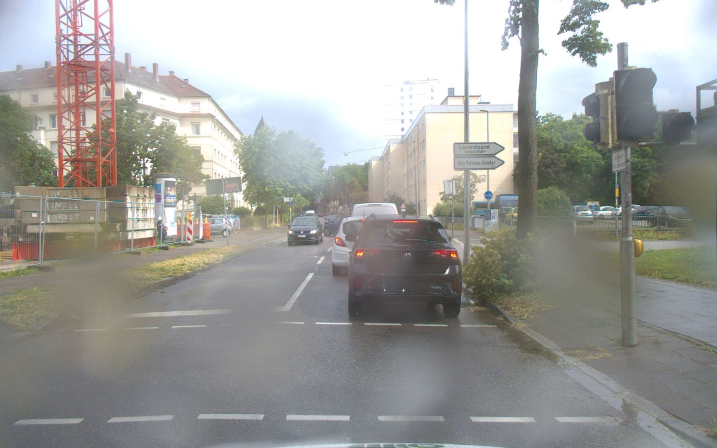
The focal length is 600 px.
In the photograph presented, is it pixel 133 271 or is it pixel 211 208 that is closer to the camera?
pixel 133 271

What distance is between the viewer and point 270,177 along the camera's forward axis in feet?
214

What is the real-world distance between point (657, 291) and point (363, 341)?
5.28 metres

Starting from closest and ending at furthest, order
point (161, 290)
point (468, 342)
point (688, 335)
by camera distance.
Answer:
point (688, 335) → point (468, 342) → point (161, 290)

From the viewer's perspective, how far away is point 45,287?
12.1m

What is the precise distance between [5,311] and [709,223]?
38.8 meters

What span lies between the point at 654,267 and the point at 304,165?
55.5 metres

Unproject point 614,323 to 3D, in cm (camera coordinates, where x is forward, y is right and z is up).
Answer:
(798, 331, -130)

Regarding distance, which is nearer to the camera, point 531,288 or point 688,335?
point 688,335

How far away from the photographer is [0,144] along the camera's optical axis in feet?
140

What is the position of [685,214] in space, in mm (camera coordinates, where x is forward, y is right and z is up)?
(37470, 19945, 355)

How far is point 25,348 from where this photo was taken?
25.3 feet

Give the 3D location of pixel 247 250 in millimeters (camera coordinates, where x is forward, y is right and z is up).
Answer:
(26484, -5116, -1264)

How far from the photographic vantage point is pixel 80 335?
27.7ft

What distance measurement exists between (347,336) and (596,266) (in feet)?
29.7

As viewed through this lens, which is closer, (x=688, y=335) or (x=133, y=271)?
(x=688, y=335)

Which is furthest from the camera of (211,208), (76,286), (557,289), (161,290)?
(211,208)

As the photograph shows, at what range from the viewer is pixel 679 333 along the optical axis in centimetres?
711

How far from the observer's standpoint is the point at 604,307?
9.12 metres

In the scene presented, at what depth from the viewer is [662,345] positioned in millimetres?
6567

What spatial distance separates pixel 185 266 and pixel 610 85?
13.9 m

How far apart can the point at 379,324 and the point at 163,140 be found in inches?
1376

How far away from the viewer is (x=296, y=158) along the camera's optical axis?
215ft
